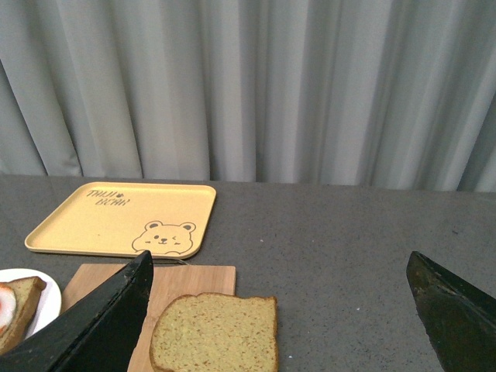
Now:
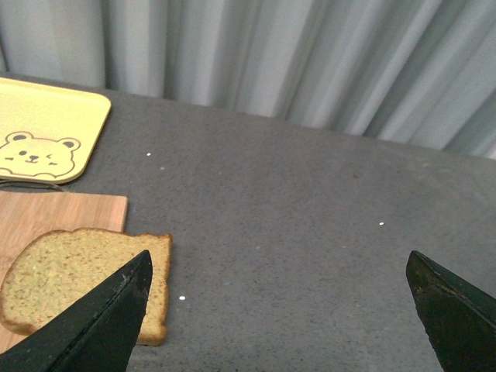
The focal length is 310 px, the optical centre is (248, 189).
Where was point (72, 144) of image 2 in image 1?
[190, 227]
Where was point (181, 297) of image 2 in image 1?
[290, 356]
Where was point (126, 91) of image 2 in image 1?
[226, 179]
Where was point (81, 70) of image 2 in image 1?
[193, 169]
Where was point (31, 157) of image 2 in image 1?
[162, 240]
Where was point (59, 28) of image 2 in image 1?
[178, 141]
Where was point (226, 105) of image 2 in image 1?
[311, 180]
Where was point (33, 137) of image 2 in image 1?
[162, 224]
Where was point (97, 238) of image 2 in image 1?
[215, 300]
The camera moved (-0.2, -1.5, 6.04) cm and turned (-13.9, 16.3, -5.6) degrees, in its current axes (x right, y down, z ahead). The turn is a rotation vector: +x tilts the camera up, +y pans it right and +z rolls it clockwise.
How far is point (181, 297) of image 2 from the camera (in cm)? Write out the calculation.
Same point in image 1: (290, 356)
Lens distortion: small
Without the rotation = (290, 356) rotated by (13.9, -16.3, 5.6) degrees = (189, 268)
Parallax in y = 268 - 297 = -29 px
Pixels from centre = 268 - 189 = 79 px
Depth = (focal length * move down - pixels from centre * move ahead) / parallax = (310 * (-1.5) - 79 * 6.04) / (-29) = (-465 - 477.16) / (-29) = -942.16 / (-29) = 32.5 cm
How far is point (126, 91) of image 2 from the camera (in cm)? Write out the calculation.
Same point in image 1: (226, 179)
Lens distortion: small
Without the rotation = (226, 179) rotated by (13.9, -16.3, 5.6) degrees = (135, 91)
Parallax in x = 135 - 126 = 9 px, too small to triangulate
Depth by eye ~ 61.4 cm
